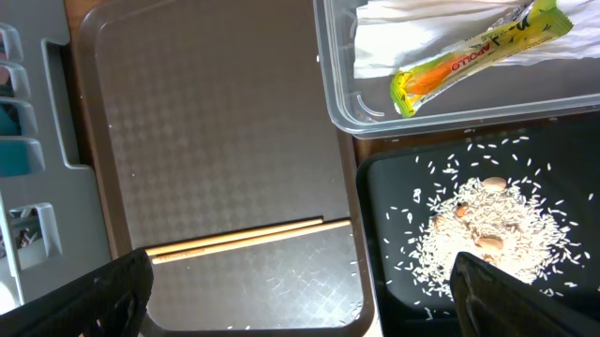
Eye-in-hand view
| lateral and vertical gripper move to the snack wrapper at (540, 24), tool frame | Right by 7.1 inches, up by 2.9 inches |
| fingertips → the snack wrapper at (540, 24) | 10.4 inches |
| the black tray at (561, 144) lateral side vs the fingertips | Right |
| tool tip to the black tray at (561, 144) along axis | 6.7 inches |
